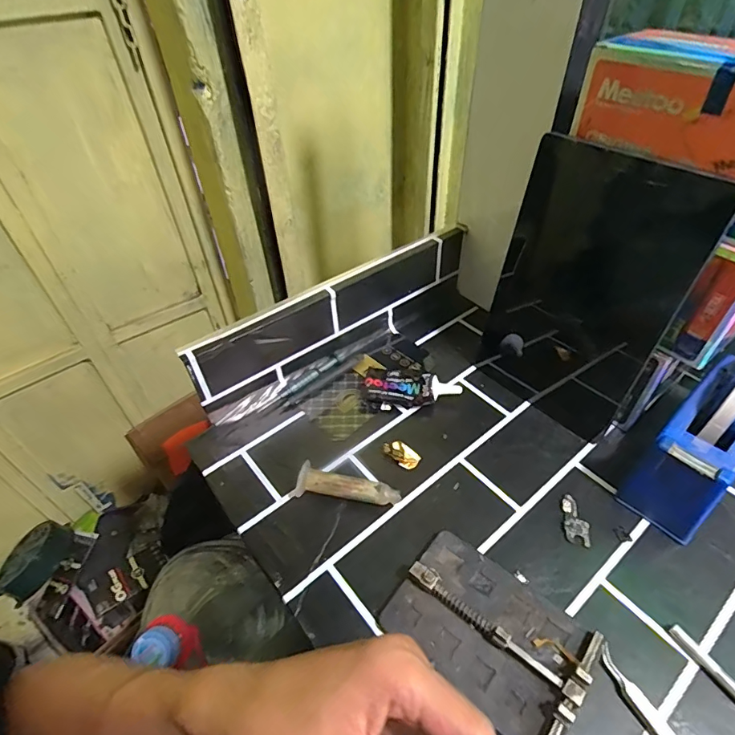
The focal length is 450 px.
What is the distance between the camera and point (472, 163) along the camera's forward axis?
20.05 inches

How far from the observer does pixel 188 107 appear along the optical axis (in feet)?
2.646

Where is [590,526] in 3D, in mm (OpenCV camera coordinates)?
(182, 130, 371)

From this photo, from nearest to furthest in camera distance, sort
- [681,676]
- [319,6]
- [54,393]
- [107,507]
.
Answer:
[681,676] < [319,6] < [54,393] < [107,507]

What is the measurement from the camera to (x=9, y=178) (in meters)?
0.680

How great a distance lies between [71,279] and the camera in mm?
848

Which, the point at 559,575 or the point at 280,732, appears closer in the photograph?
the point at 280,732

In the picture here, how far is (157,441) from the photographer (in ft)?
3.686

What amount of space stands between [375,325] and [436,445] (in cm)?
17.1

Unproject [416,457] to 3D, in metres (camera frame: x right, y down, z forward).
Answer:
(0.046, 0.084, 0.421)

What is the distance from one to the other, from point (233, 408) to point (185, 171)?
627 mm

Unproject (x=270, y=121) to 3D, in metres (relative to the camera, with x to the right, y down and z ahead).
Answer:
(-0.147, -0.374, 0.690)

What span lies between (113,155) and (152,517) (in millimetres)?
771

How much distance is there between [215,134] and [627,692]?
2.683ft

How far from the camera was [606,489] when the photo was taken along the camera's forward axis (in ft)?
1.302

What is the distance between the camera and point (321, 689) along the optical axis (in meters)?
0.189

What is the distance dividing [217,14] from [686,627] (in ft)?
2.910

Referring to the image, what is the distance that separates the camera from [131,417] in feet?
3.452

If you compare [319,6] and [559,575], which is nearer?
[559,575]

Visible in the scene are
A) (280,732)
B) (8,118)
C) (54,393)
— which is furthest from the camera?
(54,393)

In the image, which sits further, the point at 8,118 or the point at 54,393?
the point at 54,393

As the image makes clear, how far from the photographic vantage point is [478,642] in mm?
309

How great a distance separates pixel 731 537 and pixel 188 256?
0.962 m
